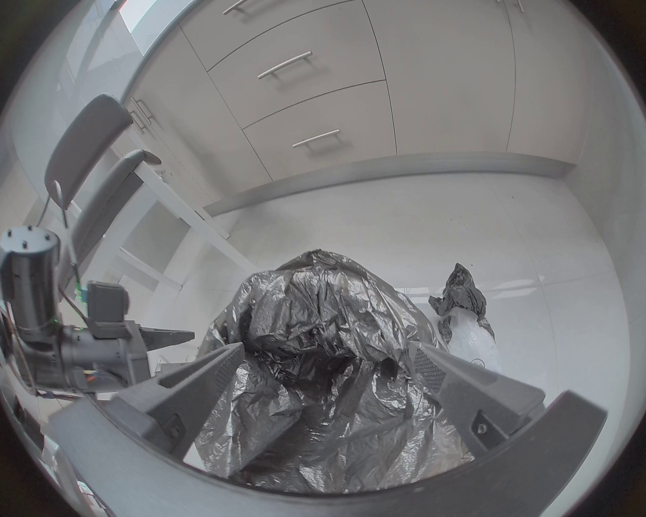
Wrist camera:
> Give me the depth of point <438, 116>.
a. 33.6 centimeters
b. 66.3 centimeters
a.
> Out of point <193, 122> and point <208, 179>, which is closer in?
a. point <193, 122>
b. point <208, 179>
a.
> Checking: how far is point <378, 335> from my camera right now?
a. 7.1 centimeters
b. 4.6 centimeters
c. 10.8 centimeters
c.
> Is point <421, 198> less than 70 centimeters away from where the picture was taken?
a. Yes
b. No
a.
